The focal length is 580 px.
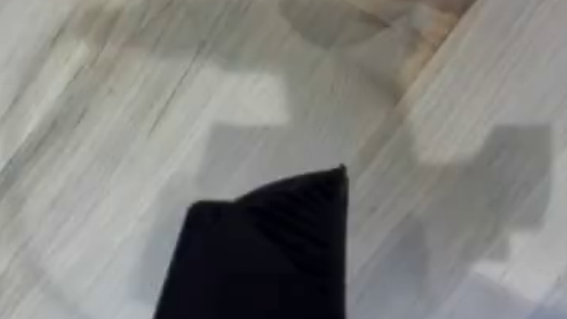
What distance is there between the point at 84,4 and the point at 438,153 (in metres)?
0.196

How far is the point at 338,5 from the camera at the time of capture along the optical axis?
0.978 ft

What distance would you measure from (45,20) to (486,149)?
23.5cm

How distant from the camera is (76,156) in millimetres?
309

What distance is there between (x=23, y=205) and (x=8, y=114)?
4.6cm

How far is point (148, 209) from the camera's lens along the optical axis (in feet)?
1.028

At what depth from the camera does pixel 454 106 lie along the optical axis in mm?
306

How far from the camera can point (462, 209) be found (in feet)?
1.031

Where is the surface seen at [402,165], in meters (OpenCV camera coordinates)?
(0.065, 0.003, 0.310)

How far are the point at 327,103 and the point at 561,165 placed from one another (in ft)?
0.446

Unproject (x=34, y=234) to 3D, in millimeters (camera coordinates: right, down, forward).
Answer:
(-125, 38, 315)

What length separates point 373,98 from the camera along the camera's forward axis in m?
0.305

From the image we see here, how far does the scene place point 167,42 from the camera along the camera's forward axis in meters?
0.301

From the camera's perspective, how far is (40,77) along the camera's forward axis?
0.995 ft

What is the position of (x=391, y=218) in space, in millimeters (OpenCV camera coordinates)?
(59, 32, 315)

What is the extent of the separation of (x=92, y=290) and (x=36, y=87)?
0.353ft

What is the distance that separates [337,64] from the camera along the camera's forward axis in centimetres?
30.2

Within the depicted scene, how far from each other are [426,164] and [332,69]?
2.85 inches
